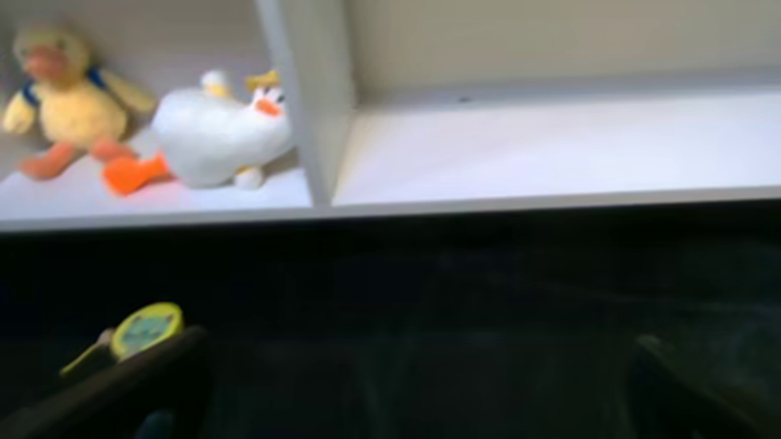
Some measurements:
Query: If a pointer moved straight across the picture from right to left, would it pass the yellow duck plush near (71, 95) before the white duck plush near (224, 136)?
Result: No.
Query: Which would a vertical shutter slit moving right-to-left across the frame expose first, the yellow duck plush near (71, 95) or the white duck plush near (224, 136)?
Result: The white duck plush.
